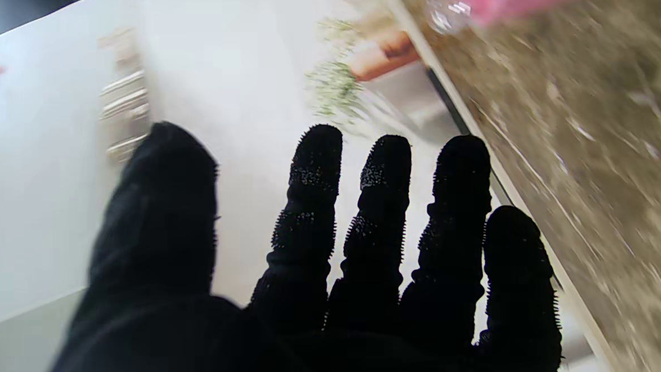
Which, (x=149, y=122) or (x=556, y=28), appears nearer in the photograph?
(x=556, y=28)

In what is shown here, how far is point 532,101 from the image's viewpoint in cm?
35.1

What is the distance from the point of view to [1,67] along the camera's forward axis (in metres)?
0.973

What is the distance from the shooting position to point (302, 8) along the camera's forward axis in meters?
0.816

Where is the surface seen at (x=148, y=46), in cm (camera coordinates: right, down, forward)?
(-51.6, -39.4, 87.3)

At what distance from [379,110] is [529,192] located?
0.349 meters

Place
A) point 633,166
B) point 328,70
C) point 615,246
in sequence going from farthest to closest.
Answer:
point 328,70 > point 615,246 > point 633,166

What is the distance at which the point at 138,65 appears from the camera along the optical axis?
85.8 centimetres

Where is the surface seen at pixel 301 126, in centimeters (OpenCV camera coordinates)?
(-6.5, -13.7, 70.7)

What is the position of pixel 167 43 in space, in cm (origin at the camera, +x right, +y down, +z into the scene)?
(-45.8, -40.0, 86.5)

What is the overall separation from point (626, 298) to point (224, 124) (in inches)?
30.33

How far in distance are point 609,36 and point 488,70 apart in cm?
18.3

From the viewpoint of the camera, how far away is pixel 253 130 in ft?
2.394

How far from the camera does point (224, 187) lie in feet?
2.276

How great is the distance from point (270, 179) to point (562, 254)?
53.3 centimetres

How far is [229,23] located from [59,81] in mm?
537

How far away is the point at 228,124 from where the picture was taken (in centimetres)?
75.0

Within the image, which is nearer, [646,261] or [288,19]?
[646,261]

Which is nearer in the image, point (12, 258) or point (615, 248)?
point (615, 248)

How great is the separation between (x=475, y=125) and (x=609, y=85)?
26.9cm

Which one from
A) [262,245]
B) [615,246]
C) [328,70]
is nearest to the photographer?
[615,246]

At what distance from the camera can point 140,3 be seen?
0.943 m

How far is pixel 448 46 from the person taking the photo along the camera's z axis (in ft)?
1.617
